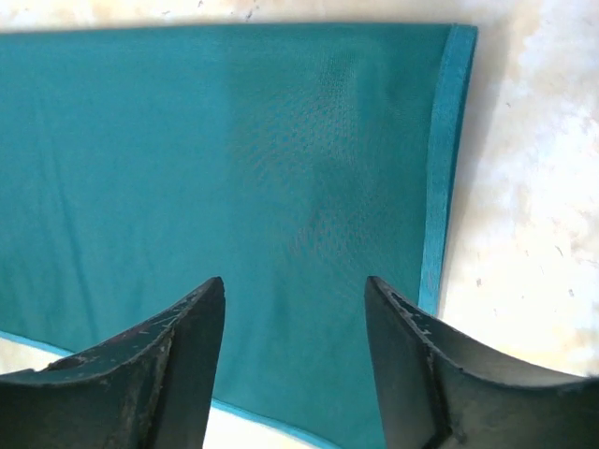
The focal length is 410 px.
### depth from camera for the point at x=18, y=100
Somewhere near 0.253 m.

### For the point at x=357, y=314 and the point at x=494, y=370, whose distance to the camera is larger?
The point at x=357, y=314 is farther.

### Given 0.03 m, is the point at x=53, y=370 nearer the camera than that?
no

